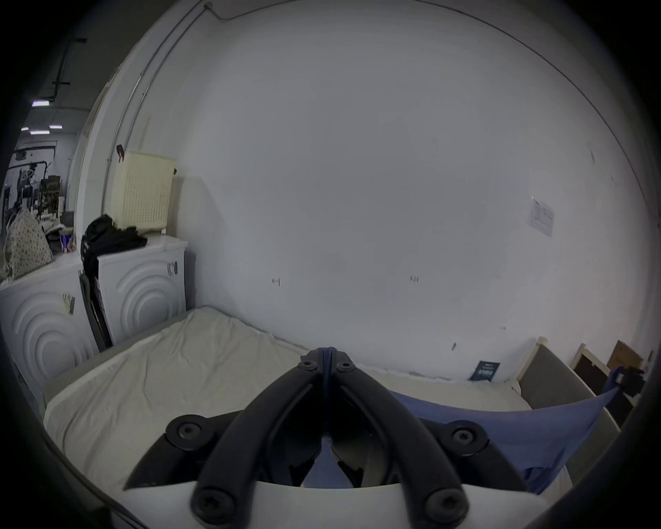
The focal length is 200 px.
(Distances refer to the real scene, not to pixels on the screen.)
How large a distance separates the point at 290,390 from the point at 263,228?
975 mm

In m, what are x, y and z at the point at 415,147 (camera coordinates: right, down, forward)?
(0.379, -0.527, 0.723)

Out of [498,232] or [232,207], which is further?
[232,207]

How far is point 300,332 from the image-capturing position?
1.01 meters

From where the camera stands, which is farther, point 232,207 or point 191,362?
point 232,207

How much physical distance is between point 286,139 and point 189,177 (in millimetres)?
769

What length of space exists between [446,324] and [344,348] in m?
0.53

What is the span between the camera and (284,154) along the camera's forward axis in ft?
2.82

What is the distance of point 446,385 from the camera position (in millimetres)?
774

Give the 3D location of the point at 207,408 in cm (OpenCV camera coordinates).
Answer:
(-39.4, 45.7, 43.3)

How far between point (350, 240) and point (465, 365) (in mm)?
944

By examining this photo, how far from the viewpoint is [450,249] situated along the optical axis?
0.77 m

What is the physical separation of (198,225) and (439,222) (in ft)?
4.48

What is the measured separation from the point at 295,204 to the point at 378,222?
15.48 inches

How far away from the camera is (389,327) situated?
0.89 m

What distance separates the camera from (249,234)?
98.1 cm

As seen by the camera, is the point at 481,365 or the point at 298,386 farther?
the point at 481,365

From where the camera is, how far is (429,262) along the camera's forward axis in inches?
31.72

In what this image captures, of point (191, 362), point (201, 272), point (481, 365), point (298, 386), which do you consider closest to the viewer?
point (298, 386)

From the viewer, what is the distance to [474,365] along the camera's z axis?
821 millimetres

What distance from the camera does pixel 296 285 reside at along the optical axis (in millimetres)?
966

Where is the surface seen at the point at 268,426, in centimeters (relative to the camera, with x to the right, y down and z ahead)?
(-2.0, 5.0, 4.6)

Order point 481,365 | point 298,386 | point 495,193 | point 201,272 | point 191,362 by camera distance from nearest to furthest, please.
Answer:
point 298,386 → point 191,362 → point 495,193 → point 481,365 → point 201,272
